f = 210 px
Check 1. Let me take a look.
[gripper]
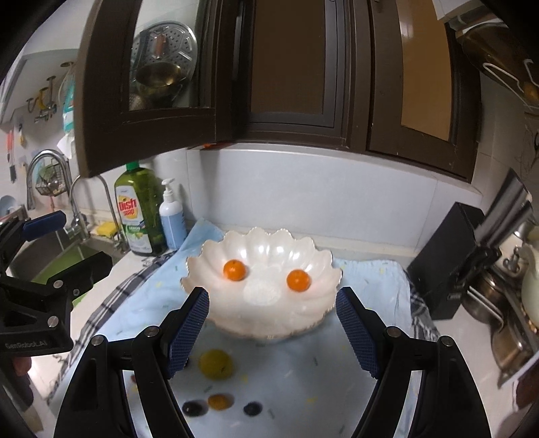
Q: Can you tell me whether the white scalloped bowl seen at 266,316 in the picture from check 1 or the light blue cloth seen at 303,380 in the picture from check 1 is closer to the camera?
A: light blue cloth
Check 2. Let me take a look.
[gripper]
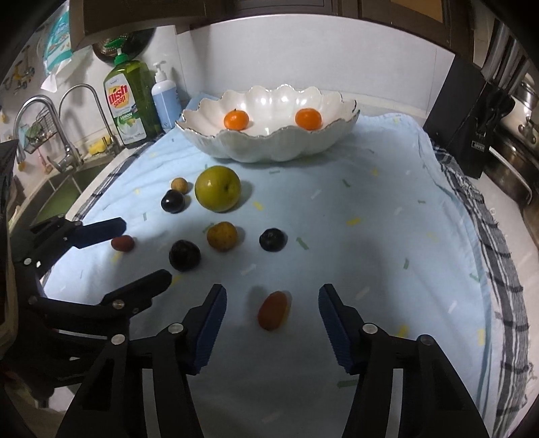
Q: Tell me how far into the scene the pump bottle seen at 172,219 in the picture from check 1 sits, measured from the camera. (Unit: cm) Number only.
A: 44.9
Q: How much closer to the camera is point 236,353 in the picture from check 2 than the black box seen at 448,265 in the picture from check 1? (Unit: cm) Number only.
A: 15.3
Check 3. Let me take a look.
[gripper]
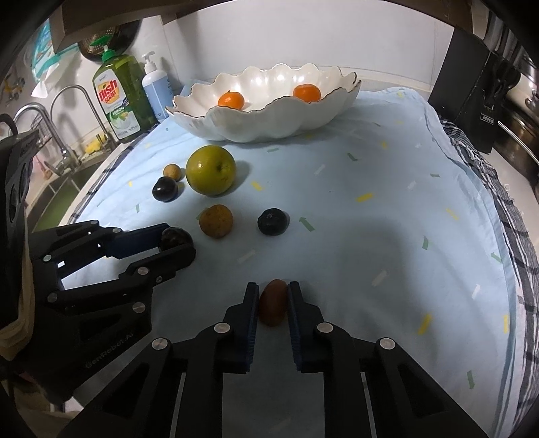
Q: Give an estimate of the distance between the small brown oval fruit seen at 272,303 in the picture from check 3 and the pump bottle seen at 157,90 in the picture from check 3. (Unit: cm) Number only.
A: 47.1
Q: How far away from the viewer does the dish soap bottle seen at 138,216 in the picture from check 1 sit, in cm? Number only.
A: 41.1
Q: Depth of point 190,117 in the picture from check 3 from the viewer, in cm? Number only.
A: 18.7
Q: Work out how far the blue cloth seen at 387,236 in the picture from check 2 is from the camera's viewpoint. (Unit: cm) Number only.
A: 17.7
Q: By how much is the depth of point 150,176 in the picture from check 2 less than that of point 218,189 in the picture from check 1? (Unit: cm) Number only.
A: 19.3
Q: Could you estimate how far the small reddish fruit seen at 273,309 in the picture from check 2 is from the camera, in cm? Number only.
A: 13.6
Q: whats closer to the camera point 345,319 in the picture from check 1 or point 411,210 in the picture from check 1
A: point 345,319 in the picture from check 1
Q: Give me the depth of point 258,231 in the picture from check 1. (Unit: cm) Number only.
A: 47.9
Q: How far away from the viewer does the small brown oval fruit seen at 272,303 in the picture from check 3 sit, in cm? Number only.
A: 11.5
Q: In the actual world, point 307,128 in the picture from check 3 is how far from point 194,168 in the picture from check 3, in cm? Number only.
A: 13.4
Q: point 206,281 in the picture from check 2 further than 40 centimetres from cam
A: No
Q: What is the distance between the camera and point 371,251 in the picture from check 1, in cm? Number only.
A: 46.3
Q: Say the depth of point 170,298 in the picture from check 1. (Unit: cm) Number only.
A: 35.9
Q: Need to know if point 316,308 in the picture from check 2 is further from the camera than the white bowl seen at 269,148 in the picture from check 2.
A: No
